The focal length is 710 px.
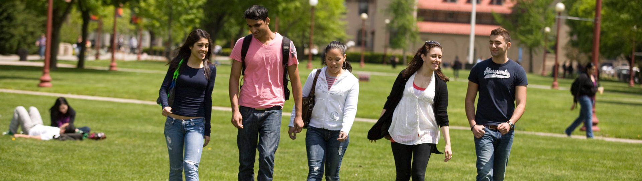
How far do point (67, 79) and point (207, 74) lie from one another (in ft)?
77.9

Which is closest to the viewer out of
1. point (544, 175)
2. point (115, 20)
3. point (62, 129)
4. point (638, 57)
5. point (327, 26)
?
point (544, 175)

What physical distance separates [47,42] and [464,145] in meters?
16.7

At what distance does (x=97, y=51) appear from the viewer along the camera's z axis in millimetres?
55969

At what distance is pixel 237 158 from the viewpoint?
1112cm

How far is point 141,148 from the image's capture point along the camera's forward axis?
11.8 m

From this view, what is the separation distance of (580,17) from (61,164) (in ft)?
200

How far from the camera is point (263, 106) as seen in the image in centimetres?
626

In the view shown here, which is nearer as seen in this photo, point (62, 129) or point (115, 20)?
point (62, 129)

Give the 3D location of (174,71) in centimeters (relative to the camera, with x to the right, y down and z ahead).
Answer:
(-128, -17, 625)

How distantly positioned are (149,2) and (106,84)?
25823 millimetres

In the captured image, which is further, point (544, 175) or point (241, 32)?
point (241, 32)

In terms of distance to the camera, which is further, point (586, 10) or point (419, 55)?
point (586, 10)

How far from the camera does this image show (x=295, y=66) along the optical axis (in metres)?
6.38

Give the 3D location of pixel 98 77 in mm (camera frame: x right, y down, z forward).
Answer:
(-9583, -570, 30750)

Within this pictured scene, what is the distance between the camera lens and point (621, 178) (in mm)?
9656

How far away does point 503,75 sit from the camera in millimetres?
6508

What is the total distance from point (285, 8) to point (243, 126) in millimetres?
42394

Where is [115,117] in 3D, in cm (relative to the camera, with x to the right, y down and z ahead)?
(-489, 64, 1698)

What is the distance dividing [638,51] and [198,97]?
191 ft

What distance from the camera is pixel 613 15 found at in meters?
40.9

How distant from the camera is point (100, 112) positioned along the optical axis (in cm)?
1794

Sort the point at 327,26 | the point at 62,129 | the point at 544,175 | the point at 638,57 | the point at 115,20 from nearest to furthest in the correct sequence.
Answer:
the point at 544,175 → the point at 62,129 → the point at 115,20 → the point at 638,57 → the point at 327,26
